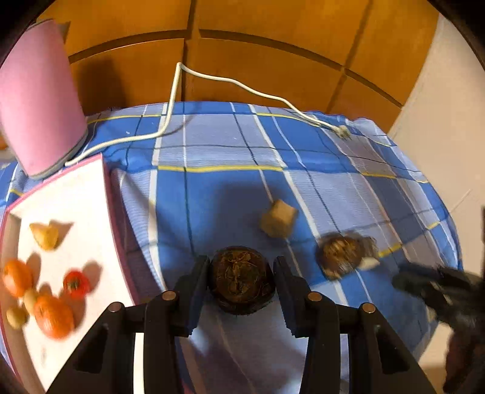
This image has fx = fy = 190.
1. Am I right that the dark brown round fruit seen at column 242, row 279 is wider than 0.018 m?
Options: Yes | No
Yes
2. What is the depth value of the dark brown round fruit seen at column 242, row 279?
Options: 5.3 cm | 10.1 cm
10.1 cm
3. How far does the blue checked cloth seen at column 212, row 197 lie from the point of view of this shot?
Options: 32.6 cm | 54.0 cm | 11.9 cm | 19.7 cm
19.7 cm
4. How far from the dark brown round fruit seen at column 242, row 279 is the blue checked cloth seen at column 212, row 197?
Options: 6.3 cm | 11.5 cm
11.5 cm
